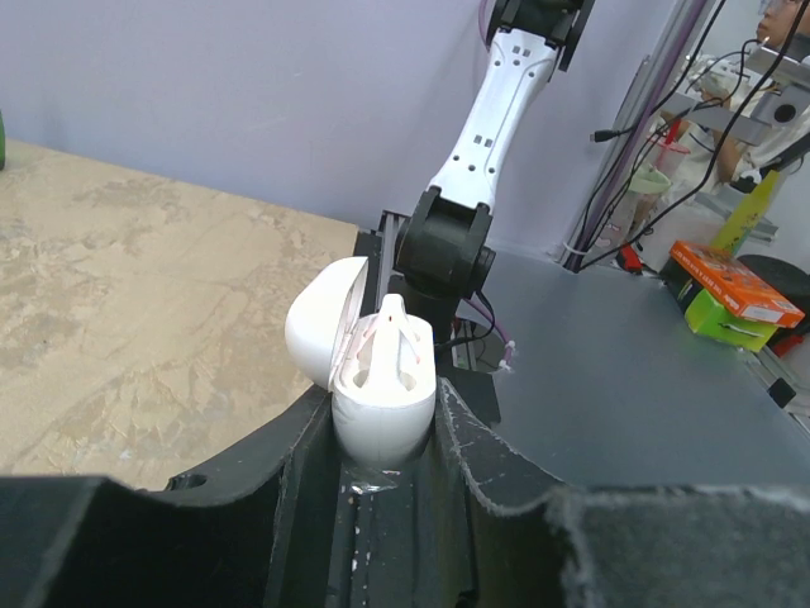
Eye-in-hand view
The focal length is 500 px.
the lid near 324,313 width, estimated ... 1.6 cm
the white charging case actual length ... 5.3 cm
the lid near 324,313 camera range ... 11.4 cm
